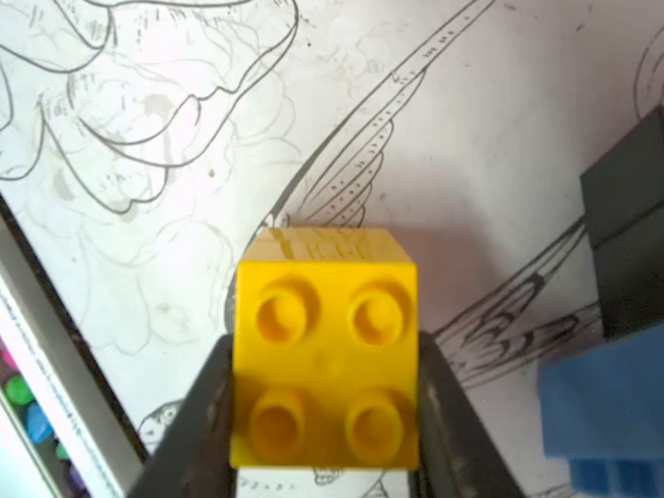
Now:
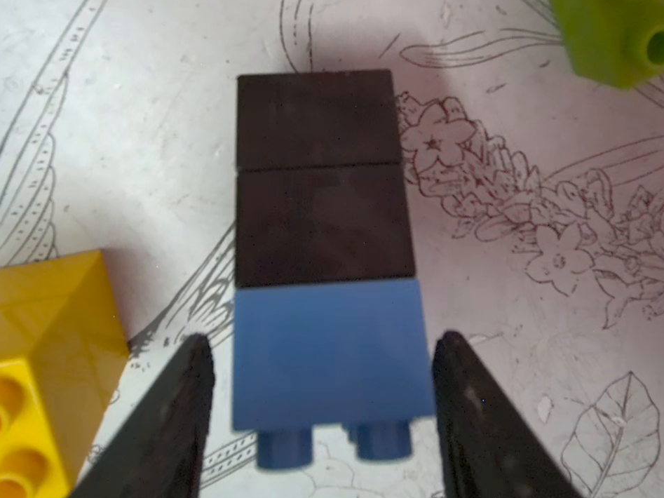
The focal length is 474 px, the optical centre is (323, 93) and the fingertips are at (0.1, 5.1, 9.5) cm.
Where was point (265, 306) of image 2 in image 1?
out of view
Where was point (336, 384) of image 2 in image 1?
out of view
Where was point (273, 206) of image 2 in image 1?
out of view
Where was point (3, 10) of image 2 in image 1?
[389, 0]
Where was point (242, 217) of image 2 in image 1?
out of view
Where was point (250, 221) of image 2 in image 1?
out of view
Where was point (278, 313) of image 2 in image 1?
out of view
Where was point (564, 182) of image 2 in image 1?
out of view
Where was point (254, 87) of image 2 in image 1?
out of view
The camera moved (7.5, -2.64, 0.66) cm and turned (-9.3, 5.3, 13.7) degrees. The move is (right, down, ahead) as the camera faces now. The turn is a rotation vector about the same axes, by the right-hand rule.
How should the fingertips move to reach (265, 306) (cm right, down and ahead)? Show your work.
In image 1: out of view, so can't triangulate
Depth ≈ 7.9 cm
Right of the camera ≈ -1.0 cm
Down from the camera ≈ 3.3 cm
Offset = (right, down, depth) − fingertips = (-1.0, 3.3, 7.9) − (0.1, 5.1, 9.5) = (-1.1, -1.8, -1.6) cm
Would the fingertips close on that exact spot? no
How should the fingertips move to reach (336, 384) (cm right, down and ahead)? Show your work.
In image 1: out of view, so can't triangulate
Depth ≈ 7.4 cm
Right of the camera ≈ 0.2 cm
Down from the camera ≈ 4.3 cm
Offset = (right, down, depth) − fingertips = (0.2, 4.3, 7.4) − (0.1, 5.1, 9.5) = (0.1, -0.8, -2.1) cm
Would the fingertips close on that exact spot? maybe
